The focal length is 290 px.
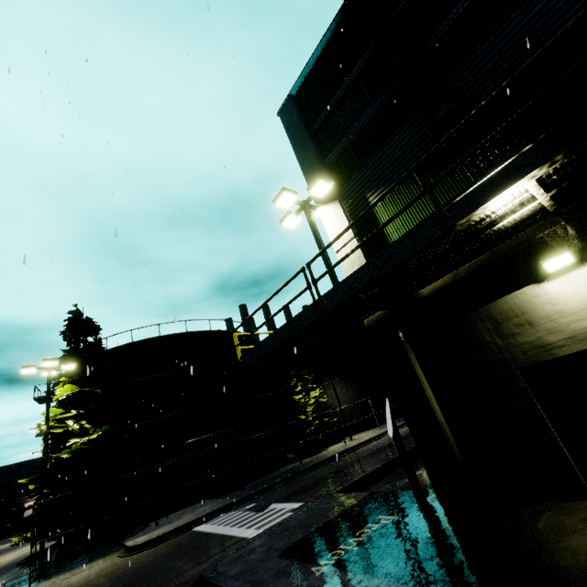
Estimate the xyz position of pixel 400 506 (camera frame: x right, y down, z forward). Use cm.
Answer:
(285, 569, 783)

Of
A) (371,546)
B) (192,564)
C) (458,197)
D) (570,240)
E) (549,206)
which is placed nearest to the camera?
(458,197)

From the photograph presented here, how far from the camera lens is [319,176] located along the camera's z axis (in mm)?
9930

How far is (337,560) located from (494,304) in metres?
6.41

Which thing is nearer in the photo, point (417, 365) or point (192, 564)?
point (417, 365)

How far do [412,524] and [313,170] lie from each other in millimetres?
10968

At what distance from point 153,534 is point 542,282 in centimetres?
1876

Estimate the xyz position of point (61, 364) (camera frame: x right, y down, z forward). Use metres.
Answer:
(-13.83, 4.25, 17.53)

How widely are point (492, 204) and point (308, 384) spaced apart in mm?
30008

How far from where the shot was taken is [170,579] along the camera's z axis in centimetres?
877

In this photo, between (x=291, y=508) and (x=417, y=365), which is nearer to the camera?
(x=417, y=365)

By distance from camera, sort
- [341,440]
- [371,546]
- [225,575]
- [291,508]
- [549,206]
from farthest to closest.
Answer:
[341,440], [291,508], [225,575], [371,546], [549,206]

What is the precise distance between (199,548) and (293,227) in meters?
12.5

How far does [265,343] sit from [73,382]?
17.0 metres

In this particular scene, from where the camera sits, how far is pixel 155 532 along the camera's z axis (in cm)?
1455

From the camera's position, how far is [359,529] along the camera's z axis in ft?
23.7

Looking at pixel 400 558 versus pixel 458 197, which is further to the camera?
pixel 400 558

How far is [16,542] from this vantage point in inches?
554

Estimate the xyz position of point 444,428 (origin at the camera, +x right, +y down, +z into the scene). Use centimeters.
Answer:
(367, 329, 713)

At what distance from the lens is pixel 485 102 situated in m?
4.06

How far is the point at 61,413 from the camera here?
17609 millimetres

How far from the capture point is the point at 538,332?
596cm

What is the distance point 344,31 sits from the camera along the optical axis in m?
10.4
